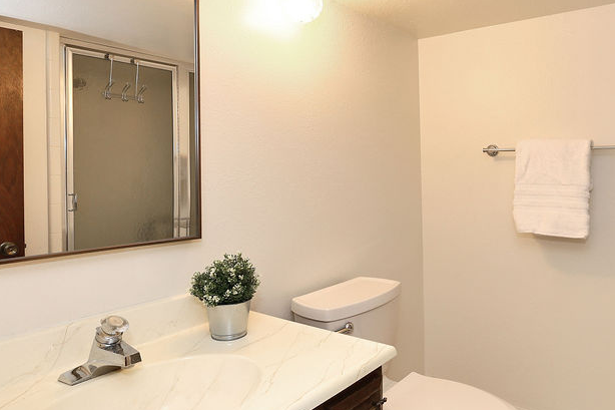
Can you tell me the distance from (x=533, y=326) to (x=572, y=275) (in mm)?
313

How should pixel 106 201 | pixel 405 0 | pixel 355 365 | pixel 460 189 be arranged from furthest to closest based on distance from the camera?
pixel 460 189 > pixel 405 0 > pixel 106 201 > pixel 355 365

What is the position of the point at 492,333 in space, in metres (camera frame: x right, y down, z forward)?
(0.94, 0.65, 2.25)

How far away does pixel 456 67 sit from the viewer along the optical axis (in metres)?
2.35

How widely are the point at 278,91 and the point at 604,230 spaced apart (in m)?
1.50

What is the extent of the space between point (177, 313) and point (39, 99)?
0.63 metres

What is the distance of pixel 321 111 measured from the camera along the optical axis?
1.88 m

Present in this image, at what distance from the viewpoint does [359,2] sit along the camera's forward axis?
1965 mm

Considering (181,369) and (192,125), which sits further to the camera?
(192,125)

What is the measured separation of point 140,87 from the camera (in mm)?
1357

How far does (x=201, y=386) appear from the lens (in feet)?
3.80

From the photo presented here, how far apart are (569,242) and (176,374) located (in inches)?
68.6

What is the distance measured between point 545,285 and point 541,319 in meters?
0.17

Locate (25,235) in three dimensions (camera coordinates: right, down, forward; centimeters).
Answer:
(-62, 7, 115)

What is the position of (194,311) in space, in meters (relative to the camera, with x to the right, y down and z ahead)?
(-0.32, 0.32, 1.43)

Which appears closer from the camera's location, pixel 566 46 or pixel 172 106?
pixel 172 106

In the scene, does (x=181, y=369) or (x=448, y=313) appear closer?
(x=181, y=369)

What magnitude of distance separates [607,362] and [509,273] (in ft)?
1.89

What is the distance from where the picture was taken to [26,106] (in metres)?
1.16

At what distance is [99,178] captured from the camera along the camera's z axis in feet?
4.19

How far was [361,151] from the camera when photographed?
2.08m

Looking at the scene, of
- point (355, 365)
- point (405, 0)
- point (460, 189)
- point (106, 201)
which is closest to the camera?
point (355, 365)

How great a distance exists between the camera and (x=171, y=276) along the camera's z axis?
4.65ft
